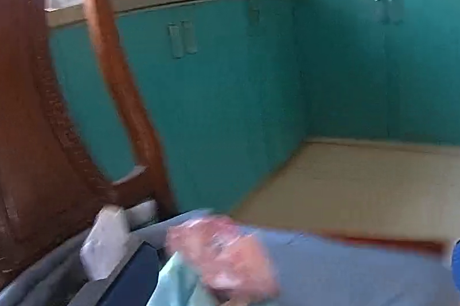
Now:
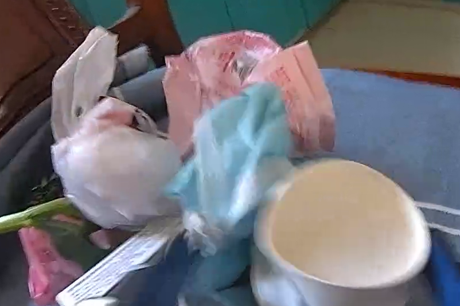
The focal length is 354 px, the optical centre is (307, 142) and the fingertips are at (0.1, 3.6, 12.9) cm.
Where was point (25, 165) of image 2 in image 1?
[59, 280]
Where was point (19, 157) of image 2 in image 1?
[55, 273]
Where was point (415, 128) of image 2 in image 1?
[345, 278]
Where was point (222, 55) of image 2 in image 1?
[204, 235]
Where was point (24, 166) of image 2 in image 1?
[58, 281]
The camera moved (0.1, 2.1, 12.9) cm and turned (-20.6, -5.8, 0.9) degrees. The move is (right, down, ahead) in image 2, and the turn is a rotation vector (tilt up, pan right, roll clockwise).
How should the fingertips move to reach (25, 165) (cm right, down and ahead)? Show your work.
Match in image 1: (59, 280)
Lens distortion: noticeable, but triangulation still works here
With the camera's turn undone = (59, 280) rotated by (20.6, 5.8, -0.9) degrees = (124, 145)
Disparity in x = 124 - 25 = 99 px
Pixels from centre = 124 - 307 = -183 px
Depth = (focal length * move right - pixels from centre * move ahead) / disparity = (354 * 0.1 - (-183) * 12.9) / 99 = (35.4 - (-2360.7)) / 99 = 2396.1 / 99 = 24.2 cm
Right of the camera ≈ -25.4 cm
Down from the camera ≈ 2.1 cm
Offset = (right, down, depth) - fingertips = (-25.4, 2.1, 24.2) - (0.1, 3.6, 12.9) = (-25.5, -1.5, 11.3) cm
Between the fingers? no
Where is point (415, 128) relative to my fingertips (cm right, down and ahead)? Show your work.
Match in image 1: (345, 278)
Lens distortion: small
With the camera's turn undone = (345, 278) rotated by (20.6, 5.8, -0.9) degrees = (379, 145)
Disparity in x = 379 - 415 = -36 px
Pixels from centre = 379 - 307 = 72 px
Depth = (focal length * move right - pixels from centre * move ahead) / disparity = (354 * 0.1 - 72 * 12.9) / (-36) = (35.4 - 928.8) / (-36) = -893.4 / (-36) = 24.8 cm
Right of the camera ≈ 7.8 cm
Down from the camera ≈ -1.0 cm
Offset = (right, down, depth) - fingertips = (7.8, -1.0, 24.8) - (0.1, 3.6, 12.9) = (7.7, -4.6, 11.9) cm
Between the fingers? no
